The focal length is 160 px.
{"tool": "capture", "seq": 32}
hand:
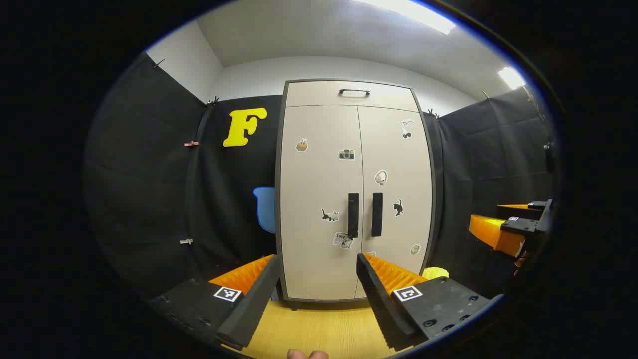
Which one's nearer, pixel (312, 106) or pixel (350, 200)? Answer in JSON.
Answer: {"answer": "pixel (350, 200)"}
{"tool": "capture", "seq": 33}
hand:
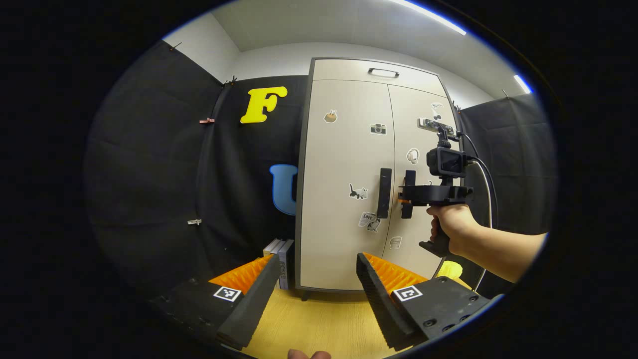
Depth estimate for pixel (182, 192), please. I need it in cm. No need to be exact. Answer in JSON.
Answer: {"answer_cm": 65}
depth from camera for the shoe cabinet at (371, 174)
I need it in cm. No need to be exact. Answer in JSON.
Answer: {"answer_cm": 43}
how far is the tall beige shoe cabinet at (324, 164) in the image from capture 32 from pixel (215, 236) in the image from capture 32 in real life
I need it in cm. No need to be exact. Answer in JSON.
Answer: {"answer_cm": 90}
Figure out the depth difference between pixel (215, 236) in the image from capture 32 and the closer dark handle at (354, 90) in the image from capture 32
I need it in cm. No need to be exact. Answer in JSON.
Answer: {"answer_cm": 32}
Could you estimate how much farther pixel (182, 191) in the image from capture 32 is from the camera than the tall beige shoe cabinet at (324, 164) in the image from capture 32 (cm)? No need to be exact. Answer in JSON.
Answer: {"answer_cm": 23}
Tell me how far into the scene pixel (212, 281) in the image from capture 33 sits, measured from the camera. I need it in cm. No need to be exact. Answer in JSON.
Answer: {"answer_cm": 7}
